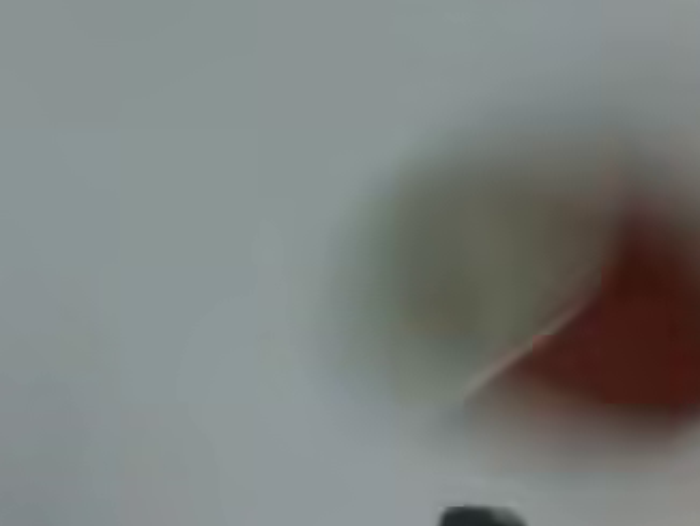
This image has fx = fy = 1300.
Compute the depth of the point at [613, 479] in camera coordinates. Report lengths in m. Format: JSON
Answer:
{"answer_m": 0.399}
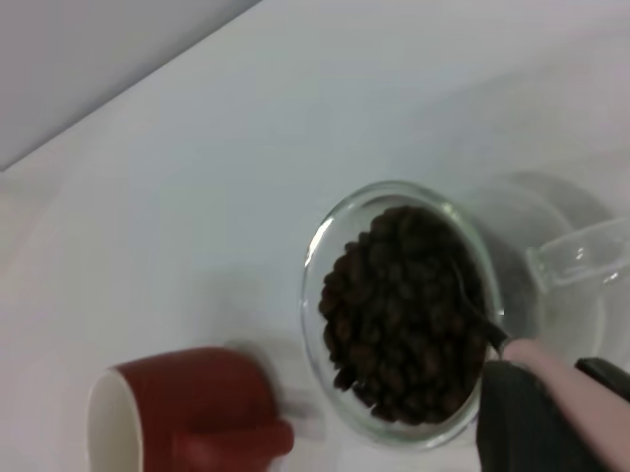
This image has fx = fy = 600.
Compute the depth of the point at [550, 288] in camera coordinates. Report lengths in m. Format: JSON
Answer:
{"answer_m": 0.234}
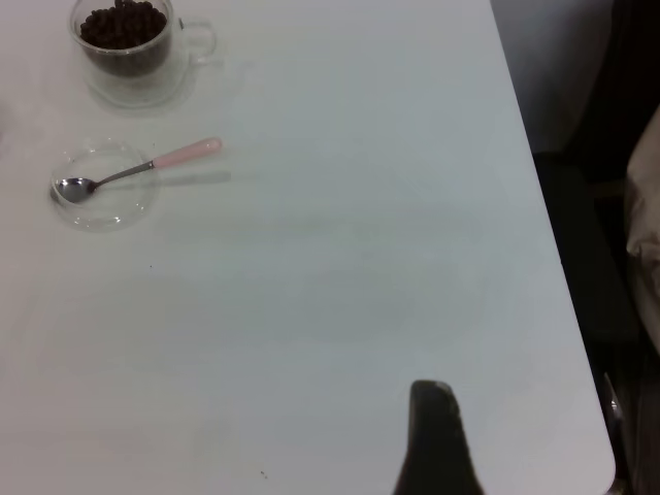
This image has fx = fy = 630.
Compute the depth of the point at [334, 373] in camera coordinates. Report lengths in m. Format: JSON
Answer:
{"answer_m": 0.475}
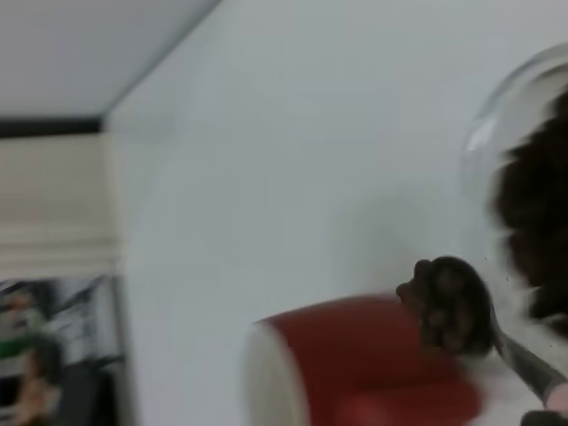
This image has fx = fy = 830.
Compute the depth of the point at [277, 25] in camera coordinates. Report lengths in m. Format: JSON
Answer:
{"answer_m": 0.538}
